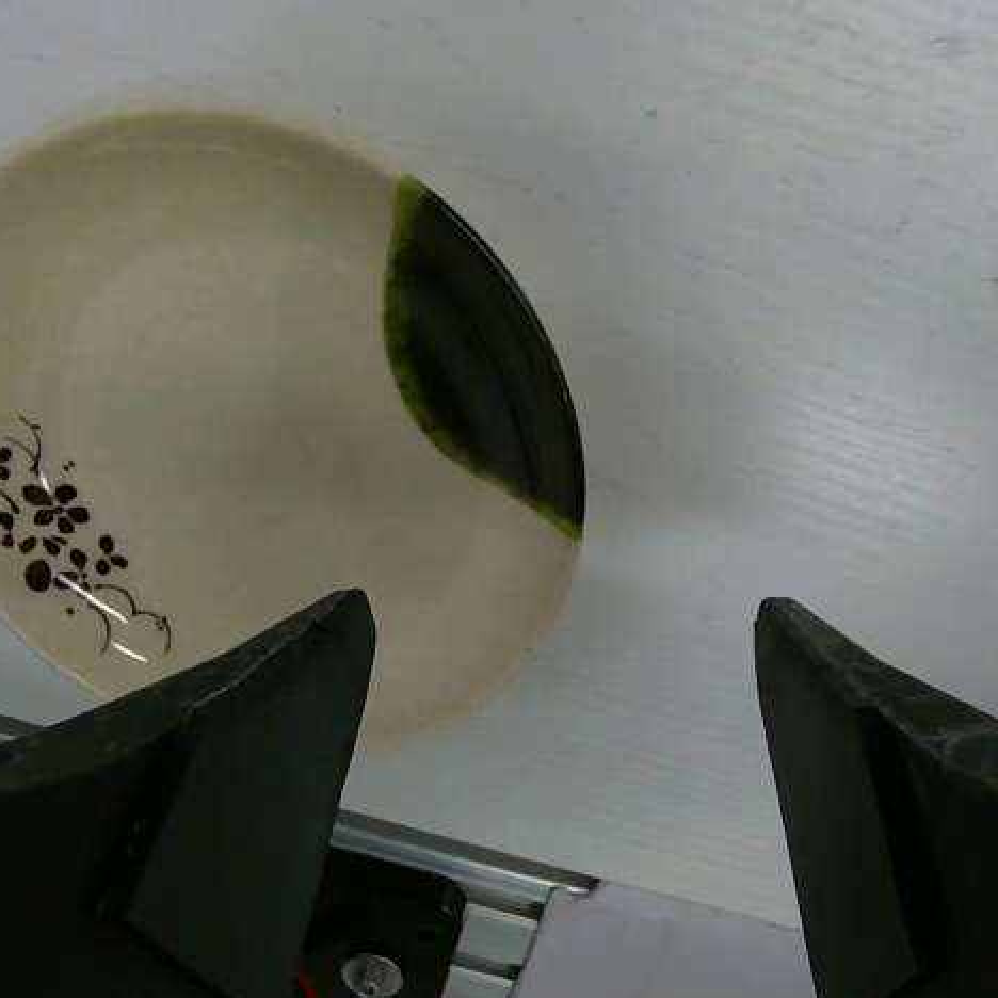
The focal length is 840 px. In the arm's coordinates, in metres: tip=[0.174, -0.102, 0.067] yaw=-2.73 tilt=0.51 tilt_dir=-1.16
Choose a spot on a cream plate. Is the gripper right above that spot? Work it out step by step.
Cream plate: pixel (237, 382)
Where the gripper would land: (568, 525)
Offset right in the picture ~ -0.075 m
Offset up in the picture ~ 0.031 m
Picture right, in the arm's axes = (cos(yaw), sin(yaw)) = (cos(-2.73), sin(-2.73)) = (-0.916, -0.400)
Picture up, in the arm's axes = (-sin(yaw), cos(yaw)) = (0.400, -0.916)
Move = offset right * picture right + offset up * picture up = -0.075 * (-0.916, -0.400) + 0.031 * (0.400, -0.916) = (0.081, 0.002) m
Target = tip + move = (0.174, -0.102) + (0.081, 0.002) = (0.255, -0.100) m
Length of the move = sqrt(0.081**2 + 0.002**2) = 0.081 m
Lined up (within 0.02 m)? 0.081 >= 0.02, so no
